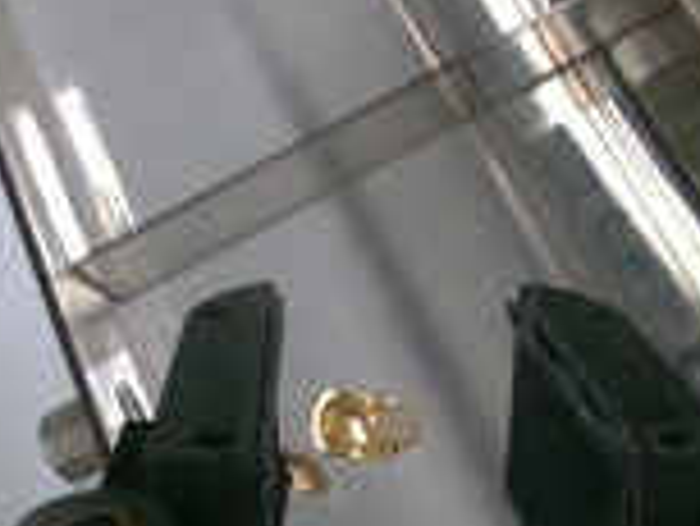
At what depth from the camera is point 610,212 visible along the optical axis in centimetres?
21.2

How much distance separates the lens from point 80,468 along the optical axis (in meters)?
0.131

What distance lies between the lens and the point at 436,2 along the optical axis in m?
0.239

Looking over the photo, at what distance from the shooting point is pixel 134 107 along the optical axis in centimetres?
24.8

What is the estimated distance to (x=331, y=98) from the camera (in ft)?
0.792

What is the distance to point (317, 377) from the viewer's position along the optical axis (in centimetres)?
21.7

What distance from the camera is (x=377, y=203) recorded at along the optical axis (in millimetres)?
230

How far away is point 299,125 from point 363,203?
0.026 meters

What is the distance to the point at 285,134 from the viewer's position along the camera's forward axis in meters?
0.239

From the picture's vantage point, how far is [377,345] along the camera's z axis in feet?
0.712

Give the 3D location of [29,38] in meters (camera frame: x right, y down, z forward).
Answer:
(-0.085, -0.059, 0.261)

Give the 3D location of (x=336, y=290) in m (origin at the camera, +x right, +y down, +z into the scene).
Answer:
(-0.003, 0.006, 0.223)

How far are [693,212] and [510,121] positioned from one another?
44 millimetres

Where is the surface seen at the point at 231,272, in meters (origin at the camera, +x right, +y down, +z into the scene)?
(-0.028, 0.002, 0.229)

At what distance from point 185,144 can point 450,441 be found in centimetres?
9.7

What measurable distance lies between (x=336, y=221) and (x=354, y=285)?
0.016 metres
